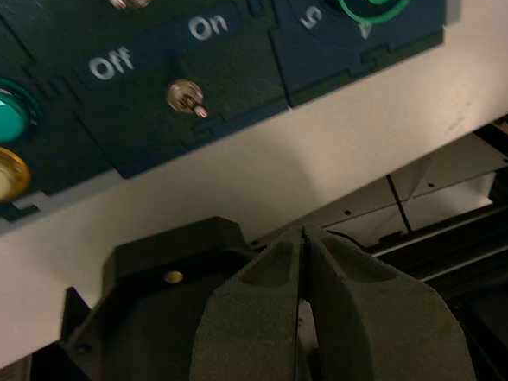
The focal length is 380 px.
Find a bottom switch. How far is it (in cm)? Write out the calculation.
Position in the image: (184, 98)
Endpoints: (166, 91), (202, 101)
Span in pixels = √((202 - 166)² + (101 - 91)²) = 37 px
Real span ≈ 1.8 cm
Depth = focal length · real span / span in pixels = 380 · 1.8 / 37 = 18.5 cm
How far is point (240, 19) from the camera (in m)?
0.175
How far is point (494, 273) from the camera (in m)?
0.418
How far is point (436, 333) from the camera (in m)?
0.070
